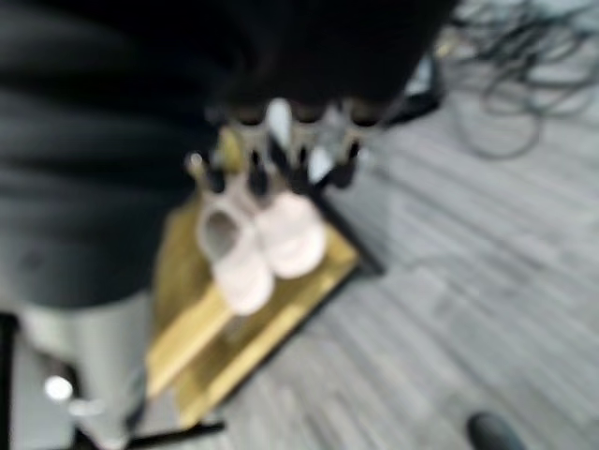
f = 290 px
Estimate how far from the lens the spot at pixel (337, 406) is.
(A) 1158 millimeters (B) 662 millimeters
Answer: B
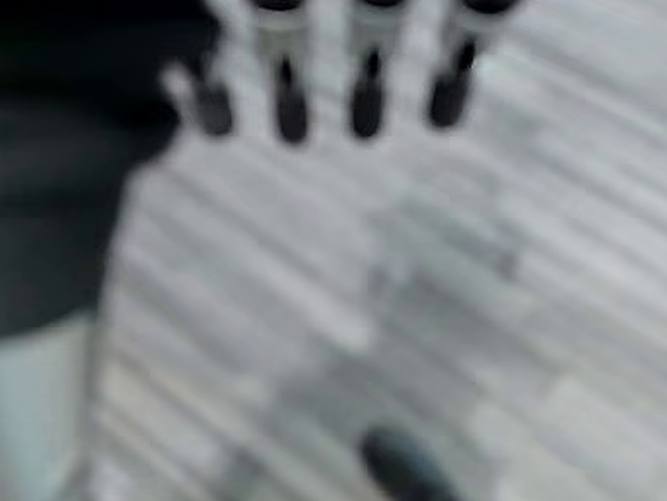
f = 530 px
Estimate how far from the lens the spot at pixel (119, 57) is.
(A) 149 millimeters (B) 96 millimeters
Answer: B
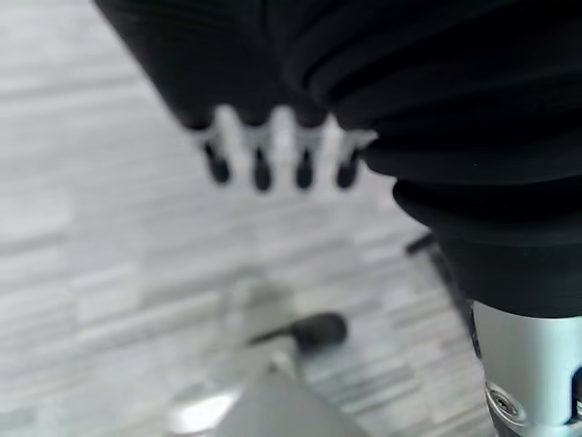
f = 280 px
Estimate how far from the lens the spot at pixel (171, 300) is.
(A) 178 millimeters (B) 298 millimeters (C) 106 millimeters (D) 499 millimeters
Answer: D
